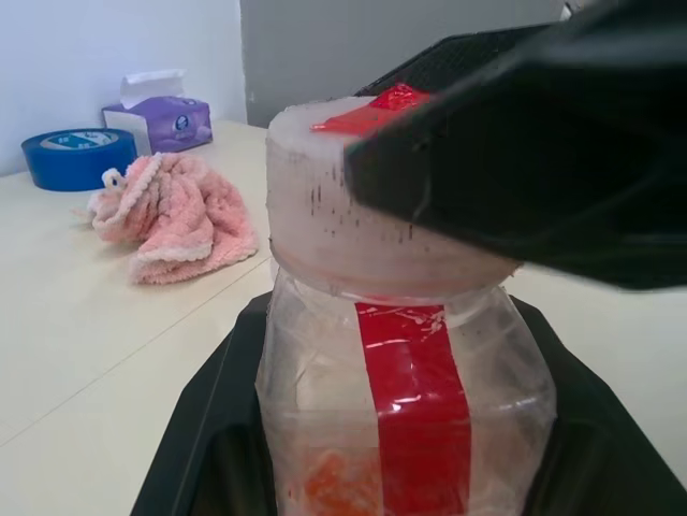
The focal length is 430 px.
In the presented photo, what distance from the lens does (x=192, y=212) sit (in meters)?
0.362

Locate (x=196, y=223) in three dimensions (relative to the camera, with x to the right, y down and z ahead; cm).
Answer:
(-12.3, -3.1, 36.0)

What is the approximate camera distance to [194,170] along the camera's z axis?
41.5 cm

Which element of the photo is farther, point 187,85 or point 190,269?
point 187,85

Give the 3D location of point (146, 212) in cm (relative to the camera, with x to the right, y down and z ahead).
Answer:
(-16.9, -4.1, 36.6)

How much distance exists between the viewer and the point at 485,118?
0.051m

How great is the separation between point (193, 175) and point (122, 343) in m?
0.189

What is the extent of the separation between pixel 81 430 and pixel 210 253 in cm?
16.5

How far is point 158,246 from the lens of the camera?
0.329 m

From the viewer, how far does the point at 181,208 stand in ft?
1.207

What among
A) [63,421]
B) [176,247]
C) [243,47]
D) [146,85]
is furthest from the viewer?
[243,47]

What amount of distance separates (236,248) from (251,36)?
0.586 metres

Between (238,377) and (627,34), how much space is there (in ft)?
0.206

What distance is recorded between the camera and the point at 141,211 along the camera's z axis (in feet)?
1.182

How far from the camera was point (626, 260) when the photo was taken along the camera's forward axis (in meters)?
0.050

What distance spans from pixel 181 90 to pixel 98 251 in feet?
1.254

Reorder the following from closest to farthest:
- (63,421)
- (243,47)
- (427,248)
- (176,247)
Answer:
1. (427,248)
2. (63,421)
3. (176,247)
4. (243,47)

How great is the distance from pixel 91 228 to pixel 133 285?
12.3 cm

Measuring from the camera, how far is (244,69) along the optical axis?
2.691 feet

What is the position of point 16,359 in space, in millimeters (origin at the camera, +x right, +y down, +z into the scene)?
(-202, 62, 261)

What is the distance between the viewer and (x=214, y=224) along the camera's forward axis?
39.0 cm

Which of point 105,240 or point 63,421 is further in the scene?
point 105,240
